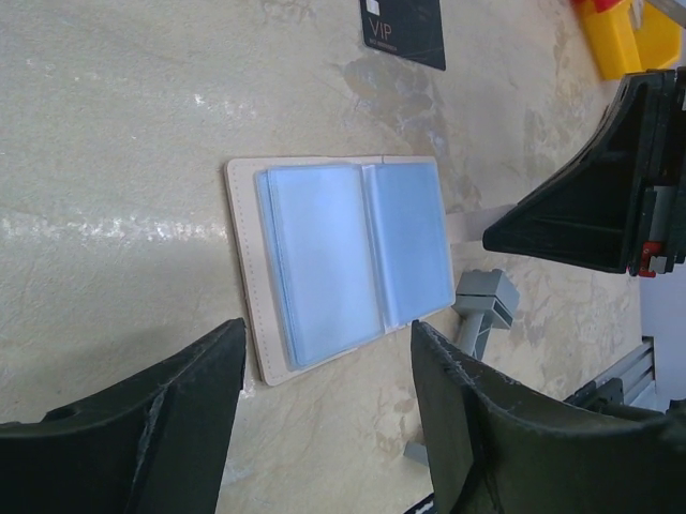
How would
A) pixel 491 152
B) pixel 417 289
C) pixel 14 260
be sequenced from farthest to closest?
pixel 491 152 → pixel 417 289 → pixel 14 260

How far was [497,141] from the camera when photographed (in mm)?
351

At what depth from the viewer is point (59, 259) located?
0.141m

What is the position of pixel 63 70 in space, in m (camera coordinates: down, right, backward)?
(-0.066, -0.099, -0.143)

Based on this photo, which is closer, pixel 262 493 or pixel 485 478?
pixel 485 478

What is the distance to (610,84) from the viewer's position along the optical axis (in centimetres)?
57.4

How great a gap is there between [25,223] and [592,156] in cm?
24.4

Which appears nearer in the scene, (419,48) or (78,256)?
(78,256)

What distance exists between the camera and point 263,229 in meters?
0.192

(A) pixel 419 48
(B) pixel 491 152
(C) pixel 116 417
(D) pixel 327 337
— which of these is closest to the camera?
(C) pixel 116 417

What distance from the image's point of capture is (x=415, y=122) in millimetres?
276

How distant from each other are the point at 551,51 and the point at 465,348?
13.74 inches

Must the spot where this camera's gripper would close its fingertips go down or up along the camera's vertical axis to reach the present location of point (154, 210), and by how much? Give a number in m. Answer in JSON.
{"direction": "up", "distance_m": 0.044}

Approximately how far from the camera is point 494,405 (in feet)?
0.248

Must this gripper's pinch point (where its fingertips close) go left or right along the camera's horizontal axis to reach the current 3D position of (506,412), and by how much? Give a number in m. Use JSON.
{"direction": "right", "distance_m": 0.035}

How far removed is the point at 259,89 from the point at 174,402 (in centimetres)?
15.7

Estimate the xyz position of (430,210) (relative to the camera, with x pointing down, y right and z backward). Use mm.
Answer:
(-32, 52, -270)

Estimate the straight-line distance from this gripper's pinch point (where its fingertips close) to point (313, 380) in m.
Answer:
0.076

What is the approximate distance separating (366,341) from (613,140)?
159mm

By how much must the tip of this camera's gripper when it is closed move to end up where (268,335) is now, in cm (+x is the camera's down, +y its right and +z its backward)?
(1.0, -2.9, -4.4)

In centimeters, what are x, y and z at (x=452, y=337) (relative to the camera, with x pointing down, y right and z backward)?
(5.5, 7.3, -29.7)

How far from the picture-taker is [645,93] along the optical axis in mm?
187

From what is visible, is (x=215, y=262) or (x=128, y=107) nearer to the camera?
(x=128, y=107)

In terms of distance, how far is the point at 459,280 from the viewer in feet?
1.003

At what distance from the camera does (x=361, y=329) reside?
224 mm

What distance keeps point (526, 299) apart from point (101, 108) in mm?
353

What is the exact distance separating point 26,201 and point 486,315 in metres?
0.256
